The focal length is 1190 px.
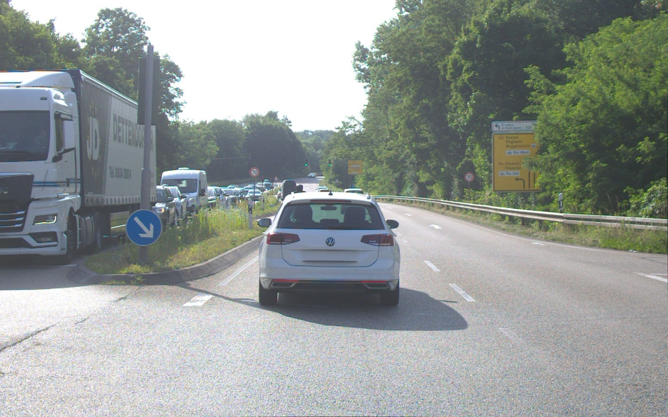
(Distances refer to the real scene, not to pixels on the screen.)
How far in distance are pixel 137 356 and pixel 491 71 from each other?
62401 millimetres

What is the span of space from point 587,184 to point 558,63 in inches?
1006

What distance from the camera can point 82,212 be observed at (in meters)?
24.4

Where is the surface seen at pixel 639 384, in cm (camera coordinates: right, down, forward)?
(244, 142, 942)

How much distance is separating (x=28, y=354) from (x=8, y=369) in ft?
2.36

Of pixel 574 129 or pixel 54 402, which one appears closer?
pixel 54 402

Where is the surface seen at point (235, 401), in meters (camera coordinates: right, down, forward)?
(-0.69, 1.40, 8.48)

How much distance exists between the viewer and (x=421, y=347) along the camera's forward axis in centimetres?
1142

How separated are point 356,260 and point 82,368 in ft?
14.8

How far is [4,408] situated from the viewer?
804 cm

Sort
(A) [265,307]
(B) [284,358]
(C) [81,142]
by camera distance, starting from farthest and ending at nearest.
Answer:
(C) [81,142] > (A) [265,307] > (B) [284,358]

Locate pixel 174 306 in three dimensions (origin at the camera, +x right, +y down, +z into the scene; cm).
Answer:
(-194, 126, 1475)

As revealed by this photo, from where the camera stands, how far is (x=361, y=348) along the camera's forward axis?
36.9 feet

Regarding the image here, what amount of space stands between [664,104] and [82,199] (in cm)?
2644

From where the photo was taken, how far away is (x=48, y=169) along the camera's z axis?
22571 millimetres

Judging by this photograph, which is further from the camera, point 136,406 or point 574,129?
point 574,129

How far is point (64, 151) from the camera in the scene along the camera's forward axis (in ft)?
74.4

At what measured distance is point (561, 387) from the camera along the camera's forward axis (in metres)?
9.17

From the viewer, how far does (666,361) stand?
1070cm

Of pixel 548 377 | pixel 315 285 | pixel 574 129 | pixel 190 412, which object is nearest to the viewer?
pixel 190 412

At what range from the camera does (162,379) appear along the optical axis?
30.9 ft

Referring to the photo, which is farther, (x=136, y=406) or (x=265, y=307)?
(x=265, y=307)

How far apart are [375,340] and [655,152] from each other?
1282 inches
